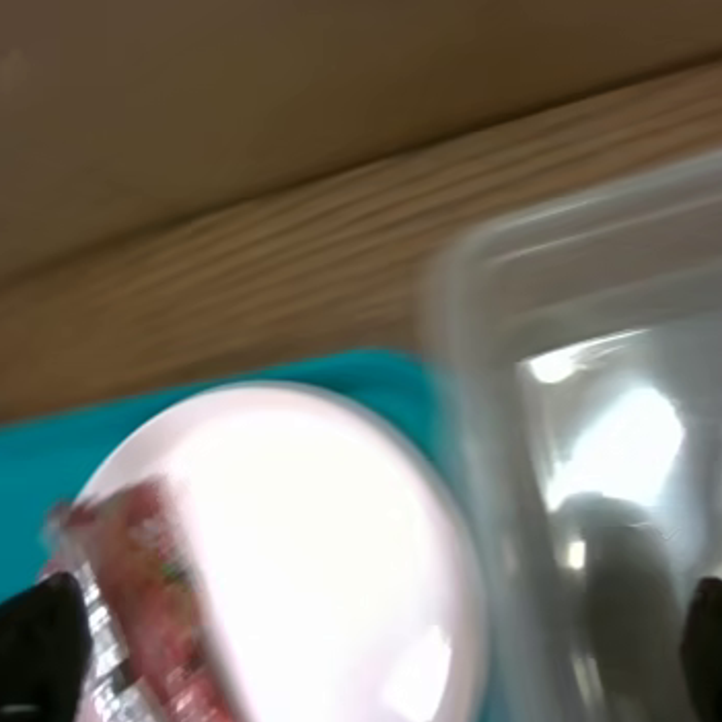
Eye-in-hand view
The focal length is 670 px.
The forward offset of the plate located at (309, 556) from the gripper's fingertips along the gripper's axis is 14.5 centimetres.
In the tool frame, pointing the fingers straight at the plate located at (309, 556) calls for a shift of 3.1 centimetres to the left and 11.3 centimetres down.
